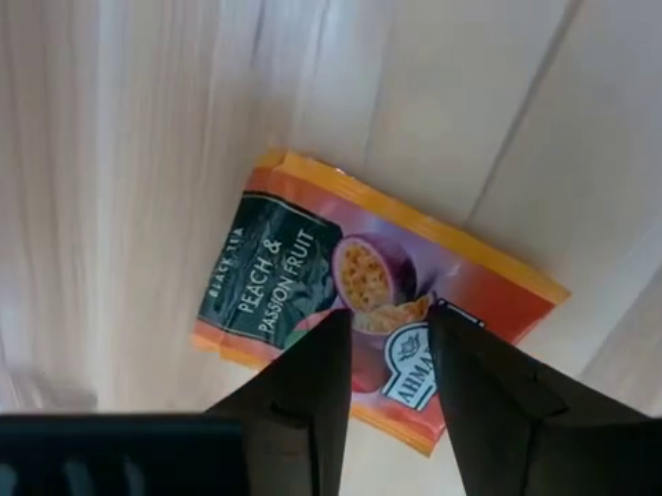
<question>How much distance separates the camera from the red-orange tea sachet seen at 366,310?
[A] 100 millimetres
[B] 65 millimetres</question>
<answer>A</answer>
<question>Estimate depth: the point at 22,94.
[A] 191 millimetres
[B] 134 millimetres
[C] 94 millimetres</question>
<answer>C</answer>
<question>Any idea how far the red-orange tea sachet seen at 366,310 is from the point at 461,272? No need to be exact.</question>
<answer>23 millimetres</answer>
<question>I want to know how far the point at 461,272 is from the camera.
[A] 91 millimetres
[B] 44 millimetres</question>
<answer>A</answer>
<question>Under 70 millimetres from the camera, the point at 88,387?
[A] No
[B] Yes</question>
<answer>A</answer>
